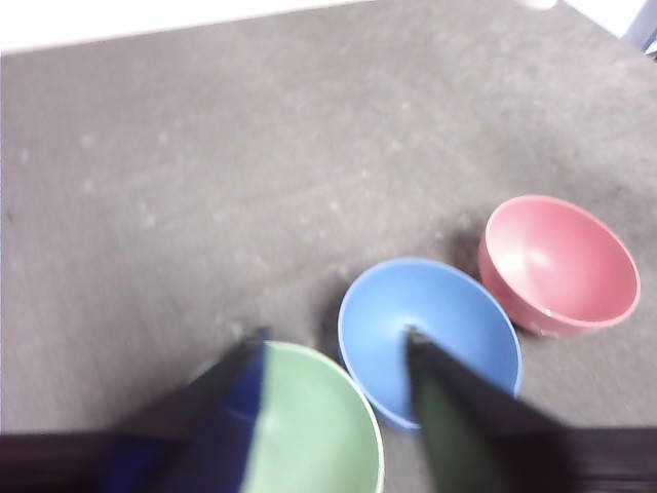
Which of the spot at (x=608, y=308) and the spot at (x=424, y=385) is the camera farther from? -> That's the spot at (x=608, y=308).
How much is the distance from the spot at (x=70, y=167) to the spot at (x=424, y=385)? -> Roughly 54.3 centimetres.
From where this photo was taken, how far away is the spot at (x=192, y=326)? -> Depth: 43.3 centimetres.
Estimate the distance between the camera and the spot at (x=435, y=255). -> I'd say 52.5 centimetres.
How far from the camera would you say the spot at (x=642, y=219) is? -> The depth is 60.7 centimetres.
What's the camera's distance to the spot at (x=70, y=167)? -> Somewhere near 52.9 centimetres.
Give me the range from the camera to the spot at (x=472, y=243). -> That's 54.1 centimetres.
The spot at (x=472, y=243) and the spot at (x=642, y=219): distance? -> roughly 24.9 centimetres
